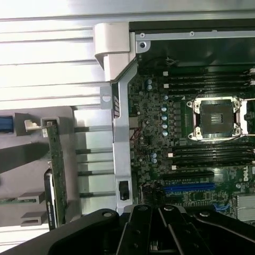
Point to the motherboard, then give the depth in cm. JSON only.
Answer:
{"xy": [153, 122], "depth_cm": 35.6}

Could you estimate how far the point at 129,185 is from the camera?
0.211 metres

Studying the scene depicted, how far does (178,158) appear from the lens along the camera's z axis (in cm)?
35.3

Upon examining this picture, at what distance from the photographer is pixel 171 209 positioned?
0.109m

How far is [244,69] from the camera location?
345 mm

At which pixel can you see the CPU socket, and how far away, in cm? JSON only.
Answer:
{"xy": [217, 119], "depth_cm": 35.0}

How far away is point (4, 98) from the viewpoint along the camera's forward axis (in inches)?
15.22

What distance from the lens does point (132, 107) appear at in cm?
35.6

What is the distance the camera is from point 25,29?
1.250 ft

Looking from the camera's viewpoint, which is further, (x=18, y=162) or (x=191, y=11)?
(x=191, y=11)

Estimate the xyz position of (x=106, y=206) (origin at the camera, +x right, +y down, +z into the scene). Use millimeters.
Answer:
(-38, 143, 383)

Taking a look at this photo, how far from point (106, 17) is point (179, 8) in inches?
5.11

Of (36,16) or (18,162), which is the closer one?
(18,162)

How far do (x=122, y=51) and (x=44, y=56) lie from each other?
230 millimetres

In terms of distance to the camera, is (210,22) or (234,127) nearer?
(210,22)

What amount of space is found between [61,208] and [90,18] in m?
0.322

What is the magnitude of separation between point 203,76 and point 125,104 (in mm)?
192

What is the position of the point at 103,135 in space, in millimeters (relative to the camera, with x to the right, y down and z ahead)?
(-43, 15, 380)

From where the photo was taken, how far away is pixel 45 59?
38.1cm
